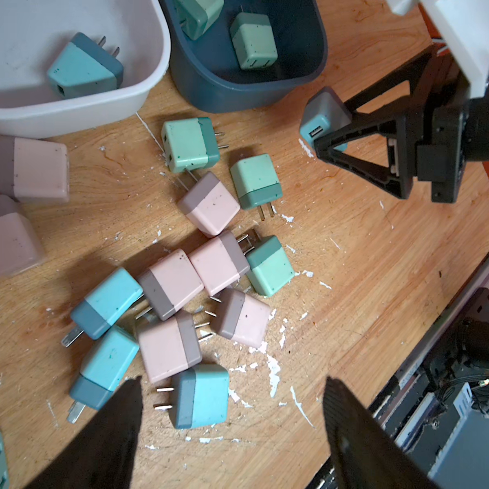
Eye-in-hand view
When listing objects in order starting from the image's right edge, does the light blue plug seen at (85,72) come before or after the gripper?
after
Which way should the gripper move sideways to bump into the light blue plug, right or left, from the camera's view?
left
